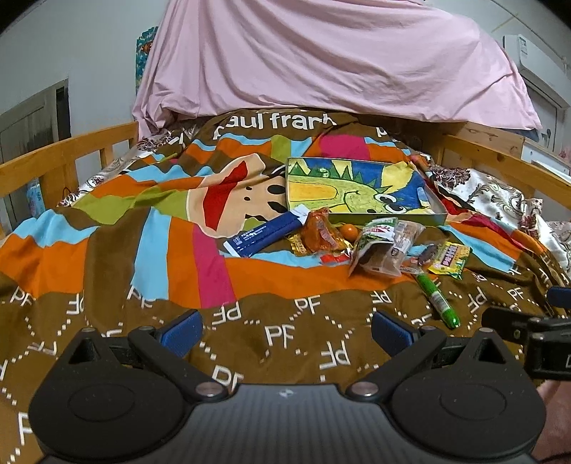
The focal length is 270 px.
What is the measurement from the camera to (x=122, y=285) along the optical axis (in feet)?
0.750

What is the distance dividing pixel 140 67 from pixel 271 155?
2.938ft

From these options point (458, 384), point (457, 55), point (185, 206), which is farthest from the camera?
point (457, 55)

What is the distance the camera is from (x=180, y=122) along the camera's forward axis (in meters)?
0.847

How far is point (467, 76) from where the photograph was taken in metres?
0.602

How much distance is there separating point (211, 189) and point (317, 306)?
31.3cm

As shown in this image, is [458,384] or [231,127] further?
[231,127]

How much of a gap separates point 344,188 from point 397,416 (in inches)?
23.77

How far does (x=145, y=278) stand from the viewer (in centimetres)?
27.1

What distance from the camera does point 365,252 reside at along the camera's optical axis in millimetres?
342

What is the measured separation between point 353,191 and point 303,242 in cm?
24.0

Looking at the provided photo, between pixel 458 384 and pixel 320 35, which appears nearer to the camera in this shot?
pixel 458 384

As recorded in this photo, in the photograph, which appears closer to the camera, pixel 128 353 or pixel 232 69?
pixel 128 353

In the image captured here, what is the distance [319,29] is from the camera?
26.69 inches

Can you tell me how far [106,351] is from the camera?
6.8 cm

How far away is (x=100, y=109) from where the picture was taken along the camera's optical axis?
0.941 m

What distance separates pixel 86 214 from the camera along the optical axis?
308mm

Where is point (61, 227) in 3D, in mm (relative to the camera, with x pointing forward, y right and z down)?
(249, -294, -28)

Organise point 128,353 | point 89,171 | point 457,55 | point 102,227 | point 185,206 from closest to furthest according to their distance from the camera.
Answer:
1. point 128,353
2. point 102,227
3. point 185,206
4. point 457,55
5. point 89,171

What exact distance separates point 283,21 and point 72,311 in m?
1.015

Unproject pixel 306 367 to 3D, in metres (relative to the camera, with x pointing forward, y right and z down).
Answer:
(0.198, 0.015, 0.096)

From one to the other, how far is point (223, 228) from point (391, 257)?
0.278 m

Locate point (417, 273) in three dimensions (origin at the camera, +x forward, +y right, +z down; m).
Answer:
(0.338, 0.180, 0.035)
